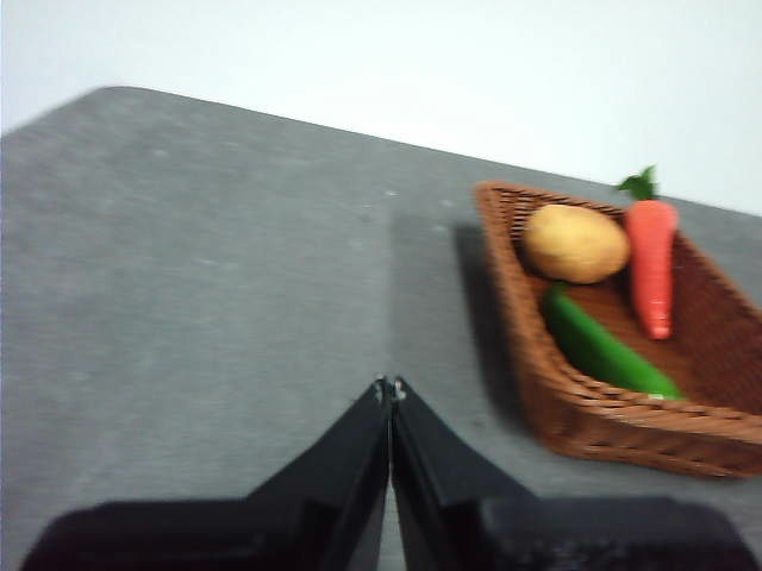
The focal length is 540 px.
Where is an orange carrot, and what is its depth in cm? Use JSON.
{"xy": [651, 264], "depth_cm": 43.6}
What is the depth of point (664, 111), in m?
0.74
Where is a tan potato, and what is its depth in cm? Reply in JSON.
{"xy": [576, 244], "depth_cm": 42.0}
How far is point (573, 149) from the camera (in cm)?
76.9
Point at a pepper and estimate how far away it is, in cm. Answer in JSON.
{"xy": [606, 351], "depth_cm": 33.1}
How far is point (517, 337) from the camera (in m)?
0.30
